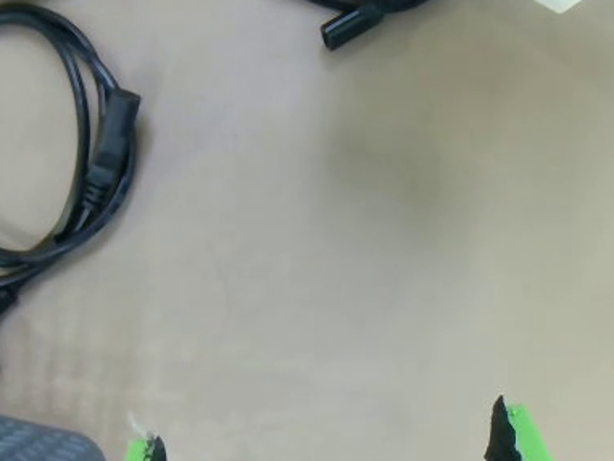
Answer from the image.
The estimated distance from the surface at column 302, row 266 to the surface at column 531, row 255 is 0.121 m.
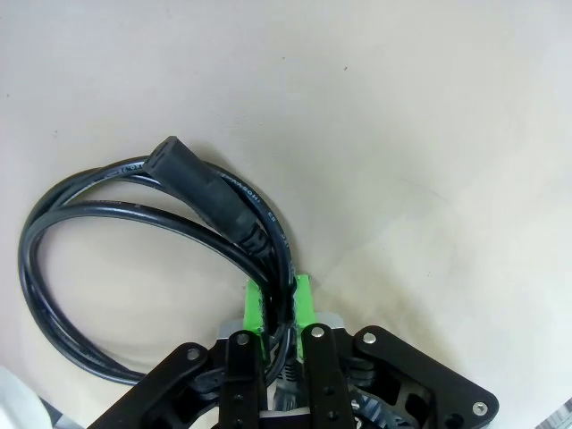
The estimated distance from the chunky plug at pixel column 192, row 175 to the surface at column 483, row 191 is 0.143 m.
